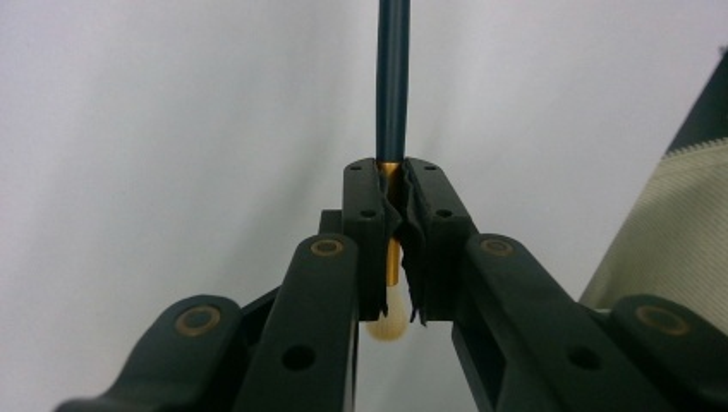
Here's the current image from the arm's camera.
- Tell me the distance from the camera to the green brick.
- Not in frame
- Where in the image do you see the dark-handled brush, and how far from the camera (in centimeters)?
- <394, 103>, 9.1cm
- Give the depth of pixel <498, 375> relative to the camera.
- 6.8cm
